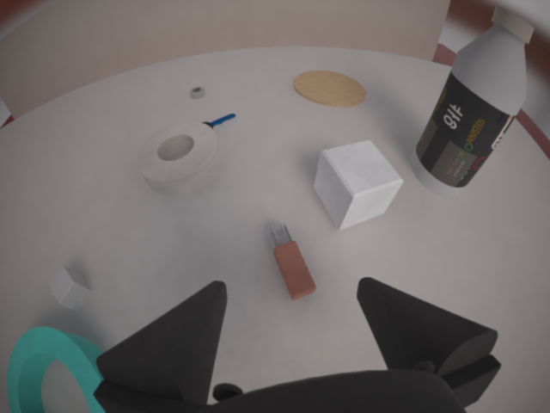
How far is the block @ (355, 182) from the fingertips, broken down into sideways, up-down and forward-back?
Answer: Looks like 0.039 metres to the right, 0.043 metres up and 0.042 metres forward.
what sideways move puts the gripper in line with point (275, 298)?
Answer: My estimate is 0.007 metres to the left.
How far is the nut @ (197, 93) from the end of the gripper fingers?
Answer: It measures 0.247 metres.
